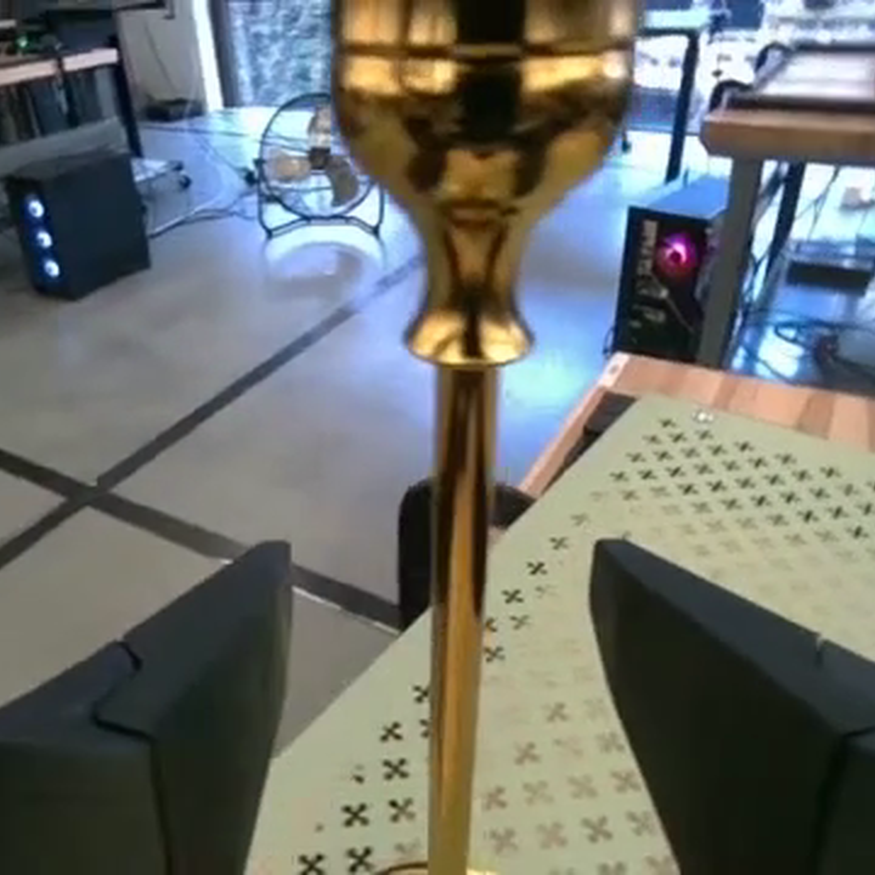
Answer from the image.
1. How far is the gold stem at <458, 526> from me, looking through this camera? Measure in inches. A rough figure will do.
~3 inches
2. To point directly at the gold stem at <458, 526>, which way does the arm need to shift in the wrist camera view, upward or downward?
Up
